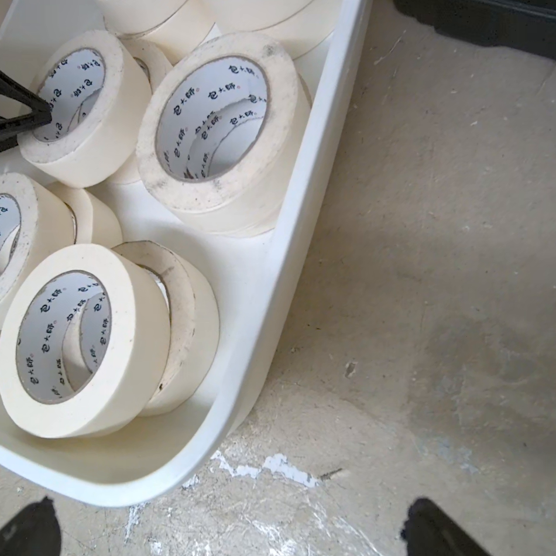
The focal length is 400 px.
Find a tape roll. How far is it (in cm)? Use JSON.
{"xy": [222, 130], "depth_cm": 32.4}
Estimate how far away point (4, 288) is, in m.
0.286
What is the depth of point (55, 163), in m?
0.307
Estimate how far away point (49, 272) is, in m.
0.271
